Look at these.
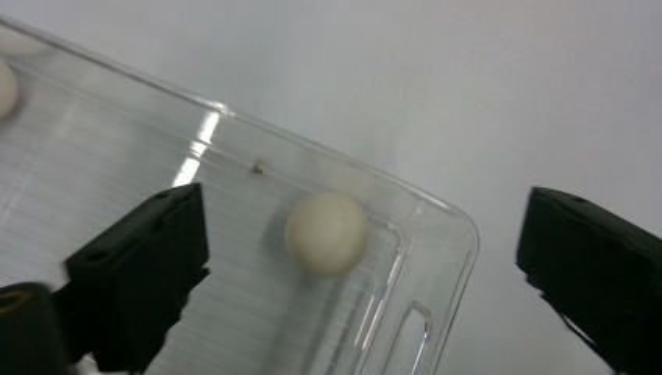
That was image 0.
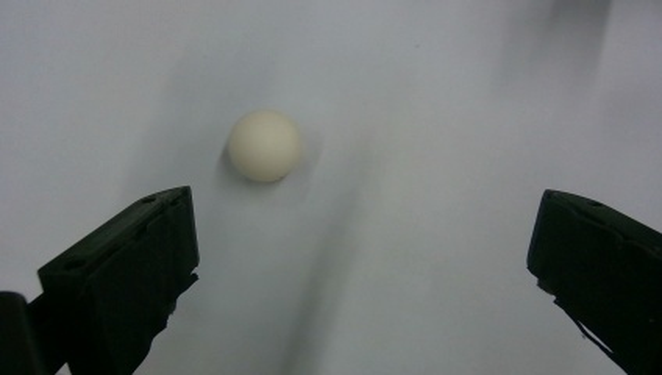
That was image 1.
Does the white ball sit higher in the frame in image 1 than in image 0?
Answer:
Yes
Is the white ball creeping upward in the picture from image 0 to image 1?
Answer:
Yes
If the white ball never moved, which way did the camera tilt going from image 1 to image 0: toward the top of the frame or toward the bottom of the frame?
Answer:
Toward the top of the frame
